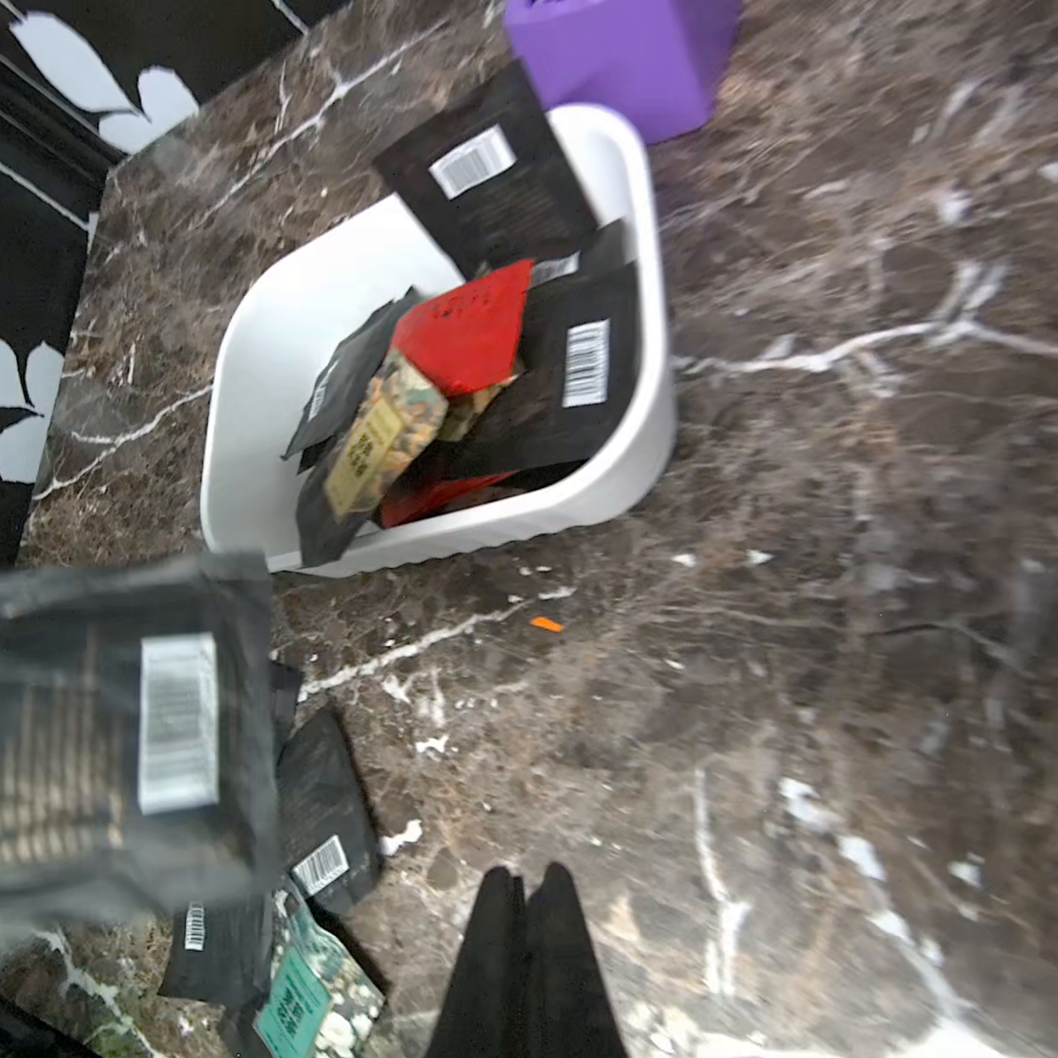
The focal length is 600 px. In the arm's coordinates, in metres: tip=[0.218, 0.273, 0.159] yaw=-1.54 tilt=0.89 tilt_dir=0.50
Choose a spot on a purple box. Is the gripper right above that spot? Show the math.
Purple box: pixel (635, 57)
Going straight down, the gripper lands at: (722, 808)
Error right in the image ≈ 0.000 m
Error up in the image ≈ 0.295 m
Image right, in the arm's axes = (cos(yaw), sin(yaw)) = (cos(-1.54), sin(-1.54)) = (0.031, -1.000)
Image up, in the arm's axes = (-sin(yaw), cos(yaw)) = (1.000, 0.031)
Move = error right × image right + error up × image up = 0.000 × (0.031, -1.000) + 0.295 × (1.000, 0.031) = (0.295, 0.009) m
New position = tip + move = (0.218, 0.273) + (0.295, 0.009) = (0.513, 0.282) m
Distance to move = √(0.295² + 0.009²) = 0.295 m
Lined up (within 0.02 m)? 0.295 ≥ 0.02, so no
